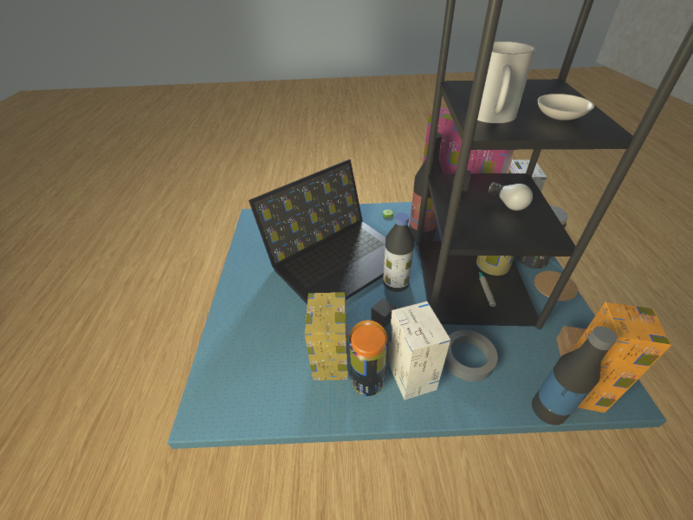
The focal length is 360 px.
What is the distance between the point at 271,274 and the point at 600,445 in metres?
1.36

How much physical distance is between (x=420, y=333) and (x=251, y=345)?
0.39m

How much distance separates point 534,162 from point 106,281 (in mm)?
2193

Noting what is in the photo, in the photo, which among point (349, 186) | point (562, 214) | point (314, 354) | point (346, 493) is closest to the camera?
point (314, 354)

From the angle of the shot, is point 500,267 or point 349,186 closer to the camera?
point 500,267

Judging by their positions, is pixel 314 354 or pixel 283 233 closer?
pixel 314 354

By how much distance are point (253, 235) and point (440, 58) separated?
67.7 centimetres

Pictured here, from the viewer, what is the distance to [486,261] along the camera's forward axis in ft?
2.93

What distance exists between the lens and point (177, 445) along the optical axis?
0.66m

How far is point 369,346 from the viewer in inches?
24.07

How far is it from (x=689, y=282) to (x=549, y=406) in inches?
76.86

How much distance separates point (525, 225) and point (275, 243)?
586 millimetres

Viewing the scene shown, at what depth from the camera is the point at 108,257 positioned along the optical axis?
2.21 metres

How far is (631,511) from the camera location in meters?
1.19

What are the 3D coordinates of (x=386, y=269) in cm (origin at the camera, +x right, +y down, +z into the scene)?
(9.7, 2.2, 87.0)

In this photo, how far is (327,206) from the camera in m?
1.01

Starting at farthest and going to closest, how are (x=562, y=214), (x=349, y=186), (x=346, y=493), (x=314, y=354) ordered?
(x=346, y=493) > (x=349, y=186) > (x=562, y=214) > (x=314, y=354)

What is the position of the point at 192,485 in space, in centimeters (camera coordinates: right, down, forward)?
(-54.3, 79.7, 128.1)

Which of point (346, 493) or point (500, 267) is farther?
point (346, 493)

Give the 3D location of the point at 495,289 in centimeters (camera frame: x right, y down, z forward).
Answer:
(36.0, 7.0, 87.9)

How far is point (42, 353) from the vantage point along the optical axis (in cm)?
171.1

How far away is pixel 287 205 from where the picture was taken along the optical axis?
93.3 cm

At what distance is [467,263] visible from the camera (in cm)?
94.7
